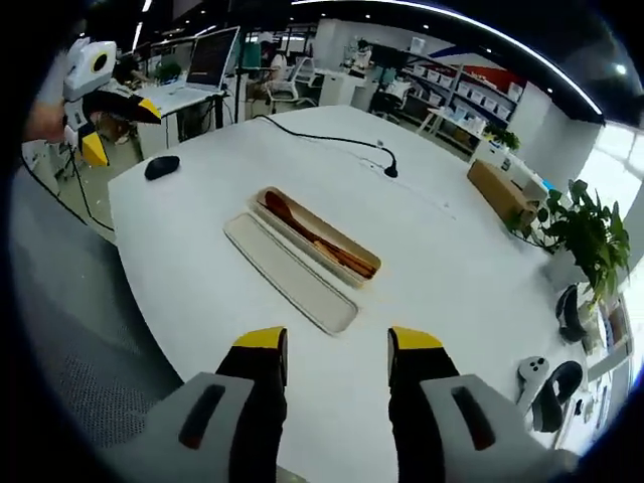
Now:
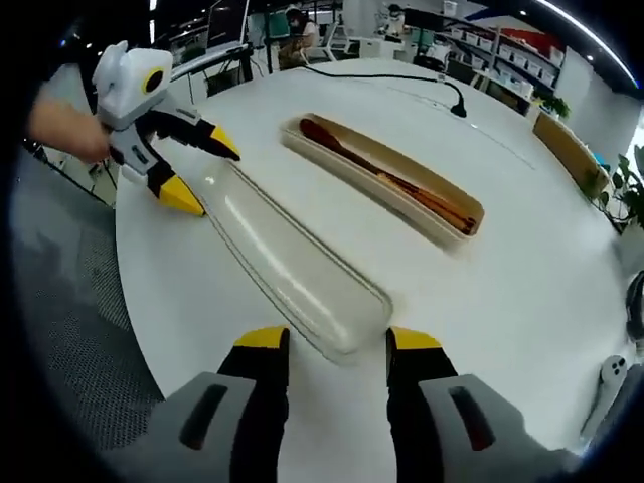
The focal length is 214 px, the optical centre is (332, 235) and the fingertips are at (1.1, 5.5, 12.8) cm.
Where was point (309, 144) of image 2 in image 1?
[270, 215]
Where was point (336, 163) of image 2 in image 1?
[288, 232]
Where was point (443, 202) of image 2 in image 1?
[355, 258]
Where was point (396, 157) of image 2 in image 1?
[329, 228]
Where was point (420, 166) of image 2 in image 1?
[343, 235]
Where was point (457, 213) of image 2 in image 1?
[364, 265]
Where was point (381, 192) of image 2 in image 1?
[315, 254]
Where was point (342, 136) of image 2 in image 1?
[295, 209]
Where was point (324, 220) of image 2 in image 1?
[280, 271]
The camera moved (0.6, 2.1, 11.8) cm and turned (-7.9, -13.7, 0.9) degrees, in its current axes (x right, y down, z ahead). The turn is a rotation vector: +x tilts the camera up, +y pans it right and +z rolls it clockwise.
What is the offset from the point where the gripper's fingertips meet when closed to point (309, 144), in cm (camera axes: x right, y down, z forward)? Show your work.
In image 1: (270, 215)
Lens distortion: too large to triangulate
Depth ≈ 21.1 cm
Right of the camera ≈ -2.4 cm
Down from the camera ≈ -9.7 cm
Offset = (right, down, depth) - fingertips = (-2.4, -9.7, 21.1) - (1.1, 5.5, 12.8) = (-3.5, -15.2, 8.3) cm
Is that point where the fingertips would close? no
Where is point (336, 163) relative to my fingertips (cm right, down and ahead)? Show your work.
In image 1: (288, 232)
Lens distortion: small
Without the rotation = (288, 232) rotated by (7.9, 13.7, -0.9) degrees = (339, 203)
Parallax in y = 203 - 163 = 40 px
Pixels from centre = 203 - 235 = -32 px
Depth = (focal length · move down - pixels from centre · move ahead) / parallax = (214 · 2.1 - (-32) · 11.8) / 40 = (449.4 - (-377.6)) / 40 = 827 / 40 = 20.7 cm
Right of the camera ≈ 0.5 cm
Down from the camera ≈ -7.3 cm
Offset = (right, down, depth) - fingertips = (0.5, -7.3, 20.7) - (1.1, 5.5, 12.8) = (-0.6, -12.8, 7.9) cm
Is that point where the fingertips would close? no
